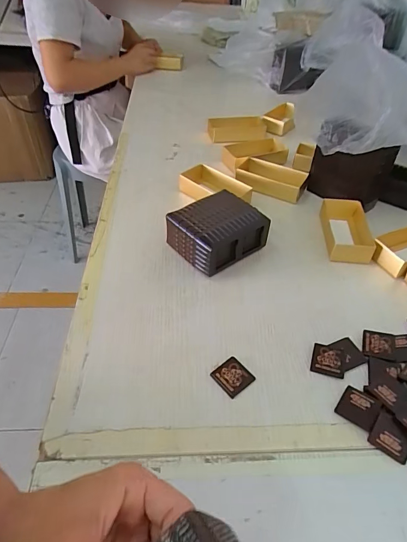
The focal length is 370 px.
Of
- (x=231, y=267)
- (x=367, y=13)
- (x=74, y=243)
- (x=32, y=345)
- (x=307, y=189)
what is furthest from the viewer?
(x=74, y=243)

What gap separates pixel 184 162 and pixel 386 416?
553 mm

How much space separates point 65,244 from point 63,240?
0.024 meters

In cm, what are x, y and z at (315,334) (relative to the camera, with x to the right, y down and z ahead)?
(12.7, 7.2, 42.0)

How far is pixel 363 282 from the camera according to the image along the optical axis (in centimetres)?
49.1

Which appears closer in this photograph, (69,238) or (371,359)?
(371,359)

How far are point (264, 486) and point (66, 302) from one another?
4.333 feet

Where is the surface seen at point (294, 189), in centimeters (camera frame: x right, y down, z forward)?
(15.2, -13.5, 61.3)

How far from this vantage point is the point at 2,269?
1.654 m

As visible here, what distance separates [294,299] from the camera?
0.458m

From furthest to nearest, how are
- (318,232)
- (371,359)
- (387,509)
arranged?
(318,232), (371,359), (387,509)

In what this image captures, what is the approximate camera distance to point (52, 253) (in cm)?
169.3

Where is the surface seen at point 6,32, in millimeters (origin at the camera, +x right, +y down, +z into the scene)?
(-867, -1049, 1628)

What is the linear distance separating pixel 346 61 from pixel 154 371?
45.1 cm

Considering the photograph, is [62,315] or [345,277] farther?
[62,315]

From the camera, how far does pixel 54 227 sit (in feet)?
6.029

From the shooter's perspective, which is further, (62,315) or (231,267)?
(62,315)

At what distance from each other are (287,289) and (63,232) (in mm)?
1553

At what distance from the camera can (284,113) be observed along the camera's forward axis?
0.897m

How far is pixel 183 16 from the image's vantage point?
5.852ft

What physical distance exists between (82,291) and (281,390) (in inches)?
10.39

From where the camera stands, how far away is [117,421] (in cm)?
34.5

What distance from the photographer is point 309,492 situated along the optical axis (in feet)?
1.009
